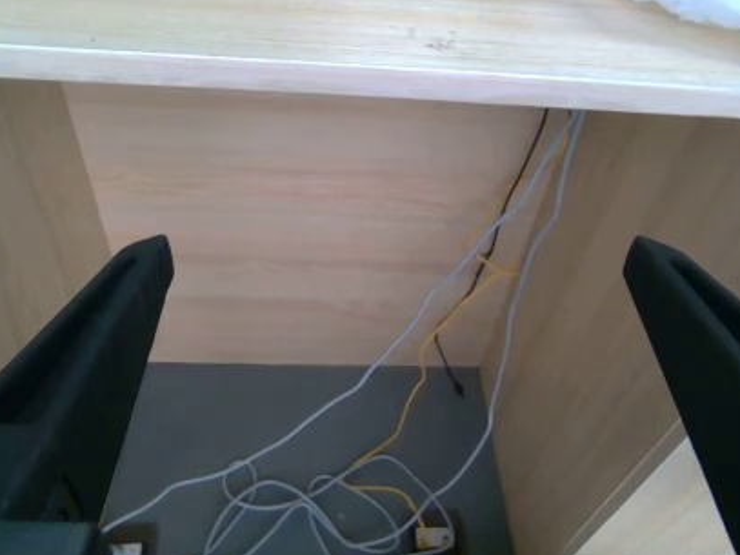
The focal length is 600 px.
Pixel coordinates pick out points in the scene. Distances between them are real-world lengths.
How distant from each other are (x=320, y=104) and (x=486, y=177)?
0.965 feet

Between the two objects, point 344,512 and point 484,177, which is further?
point 344,512

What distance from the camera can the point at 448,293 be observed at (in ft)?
3.868

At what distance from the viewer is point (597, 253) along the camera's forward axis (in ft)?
2.748

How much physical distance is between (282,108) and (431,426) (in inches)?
28.12

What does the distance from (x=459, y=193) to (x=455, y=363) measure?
1.529 ft

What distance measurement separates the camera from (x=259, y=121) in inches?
35.05

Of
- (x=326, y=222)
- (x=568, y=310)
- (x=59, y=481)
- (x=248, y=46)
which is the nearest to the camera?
(x=59, y=481)

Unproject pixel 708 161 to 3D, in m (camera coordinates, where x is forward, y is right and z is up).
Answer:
(0.622, 0.348, 0.120)

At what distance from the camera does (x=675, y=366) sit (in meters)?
0.117

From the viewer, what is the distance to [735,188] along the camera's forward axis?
0.583 metres

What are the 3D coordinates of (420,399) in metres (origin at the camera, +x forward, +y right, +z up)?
(1.285, 0.108, -0.260)

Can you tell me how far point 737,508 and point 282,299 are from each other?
3.610 ft

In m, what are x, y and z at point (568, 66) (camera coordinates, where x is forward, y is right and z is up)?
(0.309, 0.102, 0.108)

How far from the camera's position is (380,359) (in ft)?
4.314

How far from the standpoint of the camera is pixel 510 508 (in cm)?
113.8

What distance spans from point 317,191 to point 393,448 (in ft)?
1.803

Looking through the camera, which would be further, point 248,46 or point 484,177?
point 484,177

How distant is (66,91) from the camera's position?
2.771 ft

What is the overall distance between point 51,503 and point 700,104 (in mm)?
328

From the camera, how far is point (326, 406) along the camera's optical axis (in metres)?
1.253

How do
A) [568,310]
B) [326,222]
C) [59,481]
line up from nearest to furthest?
[59,481] < [568,310] < [326,222]

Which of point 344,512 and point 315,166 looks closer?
point 315,166
